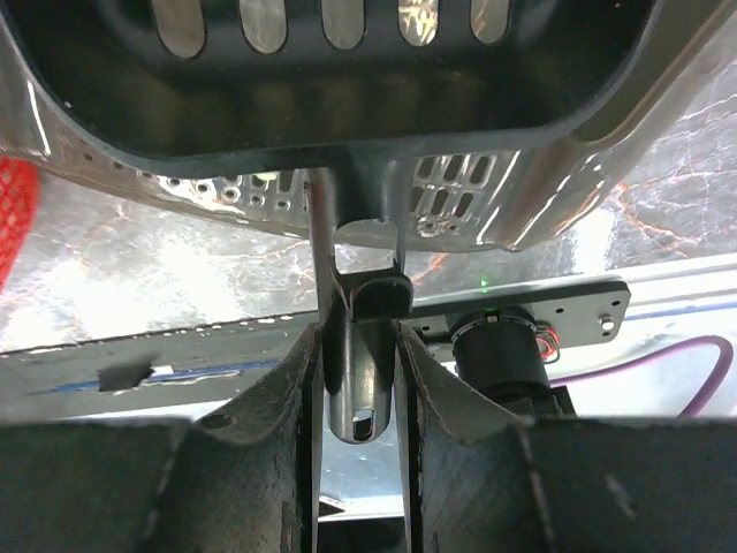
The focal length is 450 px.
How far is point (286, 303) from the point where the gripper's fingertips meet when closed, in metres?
0.201

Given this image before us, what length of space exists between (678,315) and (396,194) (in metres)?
0.360

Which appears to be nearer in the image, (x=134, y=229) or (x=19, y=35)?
(x=19, y=35)

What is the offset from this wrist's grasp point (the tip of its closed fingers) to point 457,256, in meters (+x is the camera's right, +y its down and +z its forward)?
(0.064, -0.032, 0.157)

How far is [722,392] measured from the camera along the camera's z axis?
17.54 inches

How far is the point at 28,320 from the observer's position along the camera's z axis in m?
0.356

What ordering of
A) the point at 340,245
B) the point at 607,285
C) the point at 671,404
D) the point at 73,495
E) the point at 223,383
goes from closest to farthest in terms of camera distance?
the point at 73,495 < the point at 340,245 < the point at 607,285 < the point at 223,383 < the point at 671,404

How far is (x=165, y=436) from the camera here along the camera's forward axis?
36 millimetres

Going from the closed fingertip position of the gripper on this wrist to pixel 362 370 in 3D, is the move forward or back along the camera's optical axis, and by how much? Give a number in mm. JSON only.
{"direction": "back", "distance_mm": 28}

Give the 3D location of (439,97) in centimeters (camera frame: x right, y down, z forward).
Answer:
(1.4, -3.5, 8.8)

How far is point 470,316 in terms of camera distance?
334 mm

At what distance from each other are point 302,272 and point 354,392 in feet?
0.657

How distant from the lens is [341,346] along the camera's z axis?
11.9 cm

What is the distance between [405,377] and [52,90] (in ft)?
0.274

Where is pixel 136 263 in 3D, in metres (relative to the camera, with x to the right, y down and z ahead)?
(-0.158, -0.010, 0.308)

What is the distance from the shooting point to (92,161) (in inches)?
6.33

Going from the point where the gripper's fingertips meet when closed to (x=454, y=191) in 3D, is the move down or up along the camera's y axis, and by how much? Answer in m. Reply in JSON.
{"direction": "up", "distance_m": 0.051}

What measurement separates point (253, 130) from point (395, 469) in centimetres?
60.4

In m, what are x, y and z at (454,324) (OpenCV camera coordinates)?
(0.068, 0.036, 0.347)

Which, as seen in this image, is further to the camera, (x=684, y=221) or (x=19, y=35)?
(x=684, y=221)

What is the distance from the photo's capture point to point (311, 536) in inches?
3.82

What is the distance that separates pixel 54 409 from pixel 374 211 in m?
0.514

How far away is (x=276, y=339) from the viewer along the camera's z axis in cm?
37.3

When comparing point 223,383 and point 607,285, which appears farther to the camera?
point 223,383

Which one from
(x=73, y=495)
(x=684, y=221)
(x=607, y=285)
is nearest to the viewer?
(x=73, y=495)

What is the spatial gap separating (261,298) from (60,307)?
6.19 inches

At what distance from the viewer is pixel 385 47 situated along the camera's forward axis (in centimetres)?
9.0
